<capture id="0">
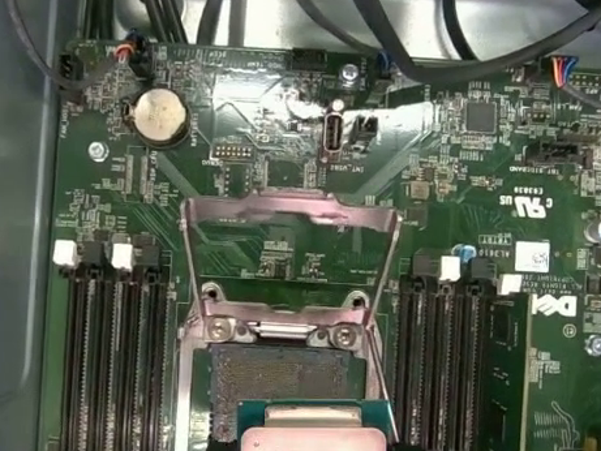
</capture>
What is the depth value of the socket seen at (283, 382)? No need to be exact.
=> I'd estimate 7 in.
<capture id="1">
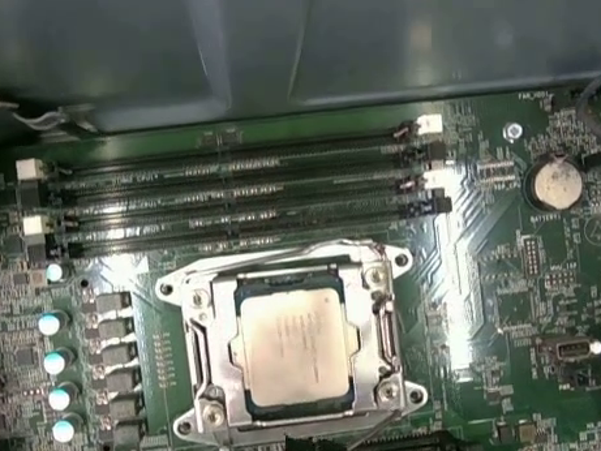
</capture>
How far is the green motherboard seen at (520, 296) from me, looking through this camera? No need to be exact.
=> 9 in from the camera.
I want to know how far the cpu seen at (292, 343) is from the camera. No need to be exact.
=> Close to 8 in.
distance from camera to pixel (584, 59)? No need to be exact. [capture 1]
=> Roughly 8 in from the viewpoint.
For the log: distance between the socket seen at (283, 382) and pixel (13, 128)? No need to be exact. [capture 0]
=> The distance is about 5 in.
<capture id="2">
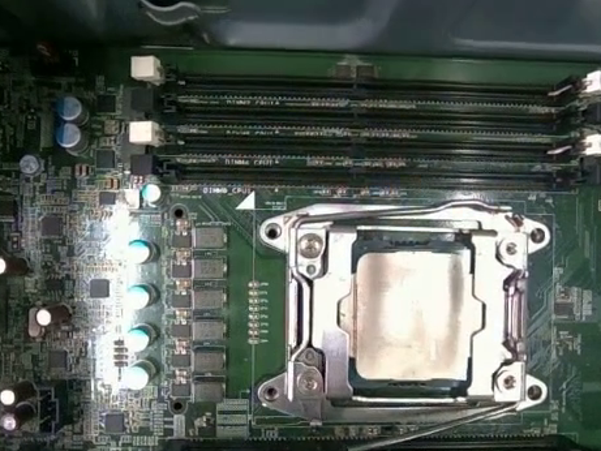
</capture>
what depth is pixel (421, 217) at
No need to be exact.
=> Roughly 7 in.
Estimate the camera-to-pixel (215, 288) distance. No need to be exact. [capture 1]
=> Roughly 8 in from the viewpoint.
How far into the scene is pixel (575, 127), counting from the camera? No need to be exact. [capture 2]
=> That's 7 in.
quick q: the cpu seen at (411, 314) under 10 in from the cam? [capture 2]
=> Yes.
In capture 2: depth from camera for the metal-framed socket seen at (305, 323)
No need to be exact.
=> Approximately 7 in.
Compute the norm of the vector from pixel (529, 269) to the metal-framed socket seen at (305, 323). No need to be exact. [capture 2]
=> Around 3 in, point to point.
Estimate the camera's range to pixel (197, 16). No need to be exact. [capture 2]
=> Pixel (197, 16) sits about 7 in away.
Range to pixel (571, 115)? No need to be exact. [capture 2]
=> Estimated at 7 in.
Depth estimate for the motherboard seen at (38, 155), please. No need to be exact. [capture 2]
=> Roughly 7 in.
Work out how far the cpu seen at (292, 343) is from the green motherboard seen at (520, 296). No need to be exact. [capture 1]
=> Around 4 in, point to point.
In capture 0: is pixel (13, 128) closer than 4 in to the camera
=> No.
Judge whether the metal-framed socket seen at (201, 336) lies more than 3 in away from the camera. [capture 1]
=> Yes.
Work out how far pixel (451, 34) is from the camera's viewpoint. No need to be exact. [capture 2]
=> I'd estimate 7 in.
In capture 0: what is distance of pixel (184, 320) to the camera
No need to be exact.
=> It's about 8 in away.
